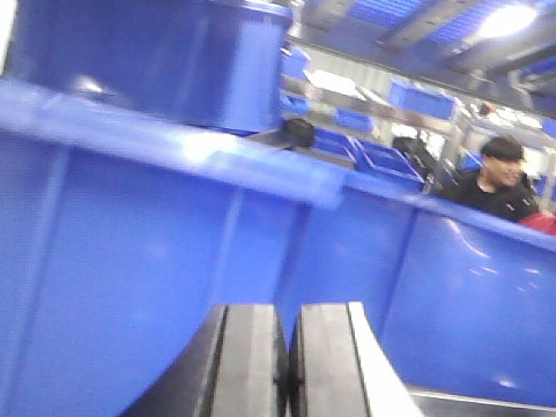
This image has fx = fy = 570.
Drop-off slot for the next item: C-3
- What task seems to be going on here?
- Possibly reaching into a blue bin
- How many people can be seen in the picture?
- One person can be seen.
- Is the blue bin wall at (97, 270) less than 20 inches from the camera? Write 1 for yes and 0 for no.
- 1
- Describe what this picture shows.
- A gripper with two pale jaws points at glossy blue plastic walls, with a dark-haired person in black and some blurry shelves and blue containers in the background.
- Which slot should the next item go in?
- The next item should go in slot C-3.
